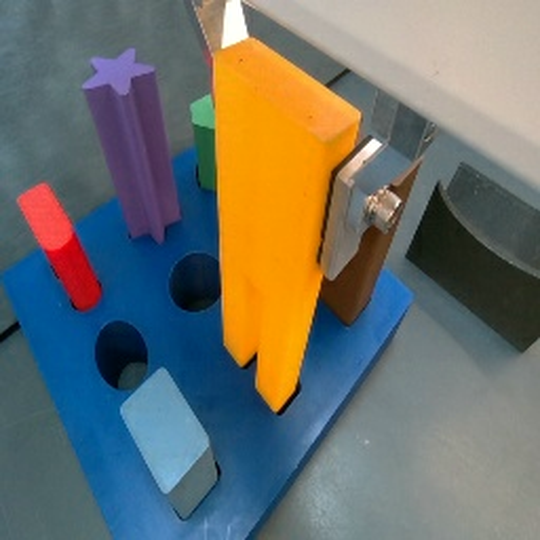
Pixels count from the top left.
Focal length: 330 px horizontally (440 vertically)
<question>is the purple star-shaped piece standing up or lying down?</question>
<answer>it's standing upright in the board.</answer>
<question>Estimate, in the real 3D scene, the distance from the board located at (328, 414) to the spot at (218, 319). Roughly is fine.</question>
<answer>around 0.09 metres</answer>
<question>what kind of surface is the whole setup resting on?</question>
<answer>it's sitting on a smooth, plain grey surface.</answer>
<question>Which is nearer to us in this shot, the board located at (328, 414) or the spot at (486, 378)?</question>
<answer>the board located at (328, 414)</answer>
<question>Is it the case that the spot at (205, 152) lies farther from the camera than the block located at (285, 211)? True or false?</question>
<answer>true</answer>
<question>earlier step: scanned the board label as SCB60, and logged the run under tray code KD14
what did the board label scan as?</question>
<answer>the board label scanned as SCB60.</answer>
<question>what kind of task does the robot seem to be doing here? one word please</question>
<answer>sorting</answer>
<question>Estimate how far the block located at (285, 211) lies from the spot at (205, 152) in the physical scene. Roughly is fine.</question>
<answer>around 0.17 metres</answer>
